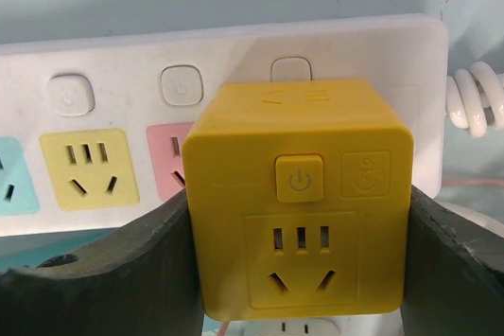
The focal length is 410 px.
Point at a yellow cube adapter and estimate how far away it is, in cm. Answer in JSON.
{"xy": [297, 150], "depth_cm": 9.9}
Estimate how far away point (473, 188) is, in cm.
20.7
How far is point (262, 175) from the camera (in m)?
0.10
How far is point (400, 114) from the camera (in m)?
0.16
